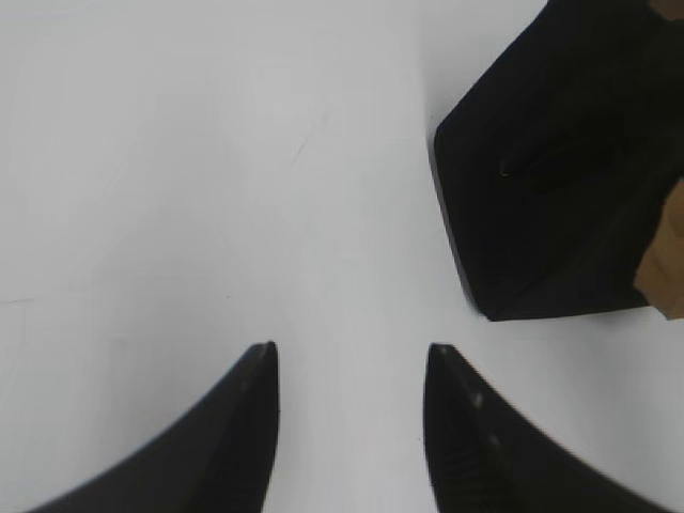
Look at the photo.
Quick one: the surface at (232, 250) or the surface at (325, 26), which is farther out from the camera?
surface at (325, 26)
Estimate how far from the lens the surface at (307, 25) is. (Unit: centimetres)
41.1
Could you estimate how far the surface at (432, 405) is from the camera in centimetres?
10.9
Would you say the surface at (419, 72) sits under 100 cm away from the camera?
yes
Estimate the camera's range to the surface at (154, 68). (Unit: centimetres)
38.0
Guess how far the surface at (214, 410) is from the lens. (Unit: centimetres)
8.7
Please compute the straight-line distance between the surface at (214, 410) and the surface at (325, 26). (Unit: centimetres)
38.0
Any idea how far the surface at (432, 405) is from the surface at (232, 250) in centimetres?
24.5
